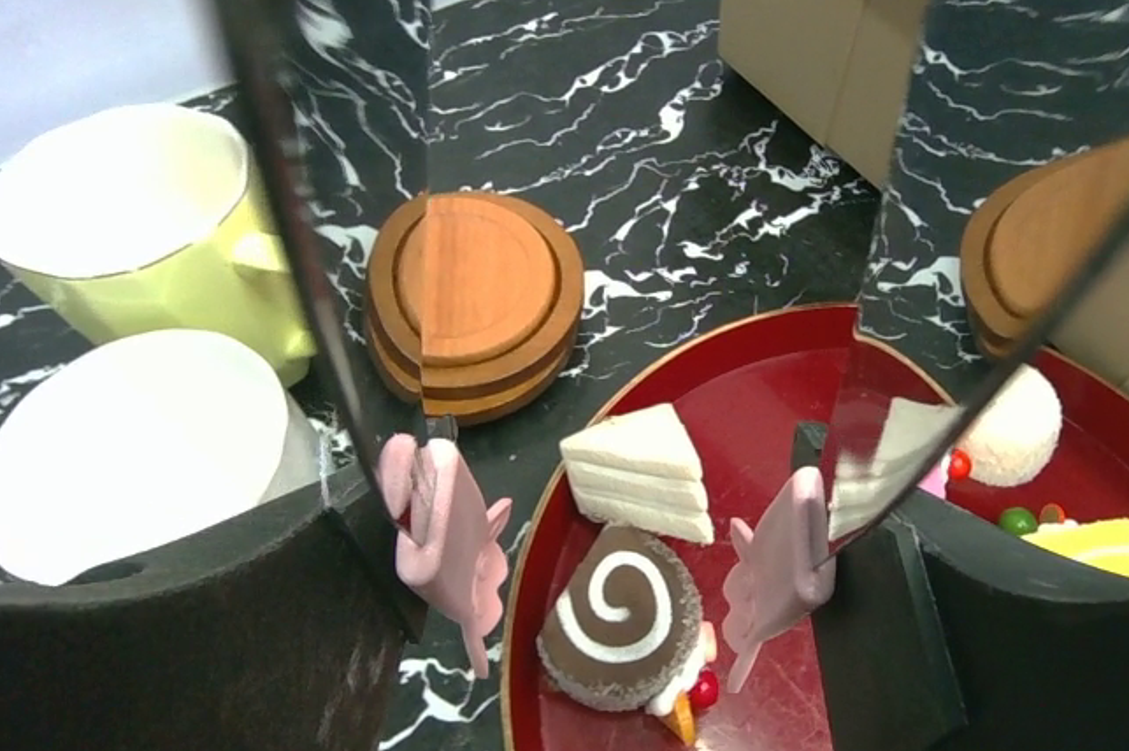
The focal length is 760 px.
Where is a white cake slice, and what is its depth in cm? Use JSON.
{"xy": [632, 465], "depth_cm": 27.1}
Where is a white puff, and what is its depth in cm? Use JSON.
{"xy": [1010, 439], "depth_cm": 31.5}
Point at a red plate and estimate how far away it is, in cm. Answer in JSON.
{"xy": [747, 381], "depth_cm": 35.3}
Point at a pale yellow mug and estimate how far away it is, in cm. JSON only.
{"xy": [127, 223], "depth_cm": 24.9}
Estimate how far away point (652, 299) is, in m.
0.381
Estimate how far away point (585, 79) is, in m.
0.473
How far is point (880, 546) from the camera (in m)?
0.094
